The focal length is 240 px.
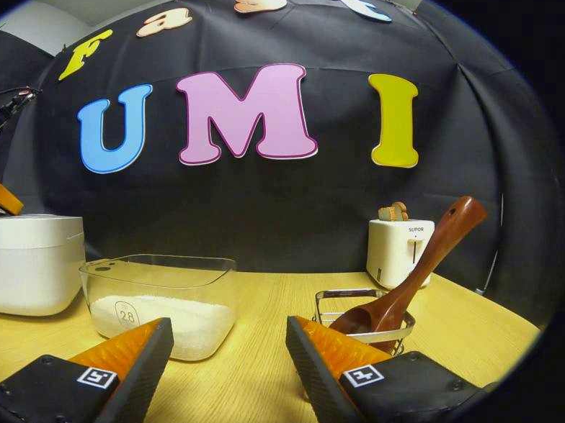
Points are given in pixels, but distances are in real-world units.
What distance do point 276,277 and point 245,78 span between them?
2.048ft

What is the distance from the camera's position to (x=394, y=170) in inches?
22.78

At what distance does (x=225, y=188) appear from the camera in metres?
0.58

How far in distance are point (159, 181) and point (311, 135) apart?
17.09 inches

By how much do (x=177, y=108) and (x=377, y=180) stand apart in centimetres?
58.8

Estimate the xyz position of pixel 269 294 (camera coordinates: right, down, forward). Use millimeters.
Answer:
(-23, 208, 482)

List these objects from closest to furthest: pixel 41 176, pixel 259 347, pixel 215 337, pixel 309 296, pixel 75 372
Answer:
pixel 75 372, pixel 215 337, pixel 259 347, pixel 309 296, pixel 41 176

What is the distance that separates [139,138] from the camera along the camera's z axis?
21.20 inches

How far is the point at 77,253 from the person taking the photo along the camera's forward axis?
29.9 centimetres

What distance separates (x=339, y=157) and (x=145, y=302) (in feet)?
1.79

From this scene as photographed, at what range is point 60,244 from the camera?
9.32 inches

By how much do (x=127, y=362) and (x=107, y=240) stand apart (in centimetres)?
74.1

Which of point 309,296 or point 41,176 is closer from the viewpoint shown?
point 309,296

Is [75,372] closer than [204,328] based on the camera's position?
Yes

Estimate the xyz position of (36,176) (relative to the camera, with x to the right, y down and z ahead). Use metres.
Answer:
(-1.001, -0.195, 0.537)

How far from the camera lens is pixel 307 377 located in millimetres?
88

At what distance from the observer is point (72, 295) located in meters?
0.26

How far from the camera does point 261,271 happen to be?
645 millimetres

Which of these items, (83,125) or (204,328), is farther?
(83,125)

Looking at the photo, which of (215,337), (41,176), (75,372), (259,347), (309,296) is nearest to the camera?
(75,372)

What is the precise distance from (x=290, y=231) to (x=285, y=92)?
41.8 cm

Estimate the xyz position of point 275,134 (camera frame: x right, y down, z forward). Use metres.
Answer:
(-0.009, -0.219, 0.552)

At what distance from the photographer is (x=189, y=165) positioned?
0.57 metres
